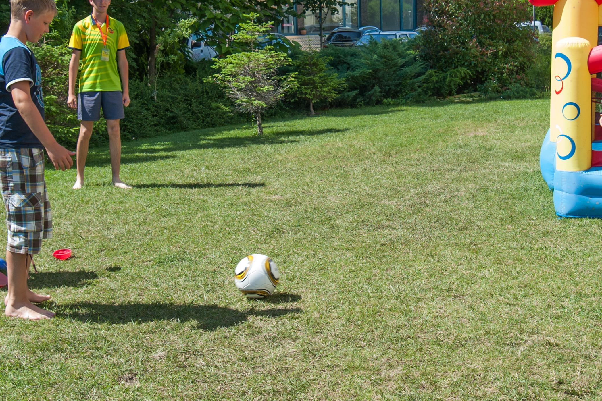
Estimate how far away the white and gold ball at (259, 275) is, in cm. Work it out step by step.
Edges: (234, 277), (279, 277)
Real size ≈ 27.2 cm
Size in pixels = 279 − 234 = 45 px
Focal length ≈ 890 px
Depth = focal length × real size / size in pixels = 890 × 27.2 / 45 = 538.0 cm
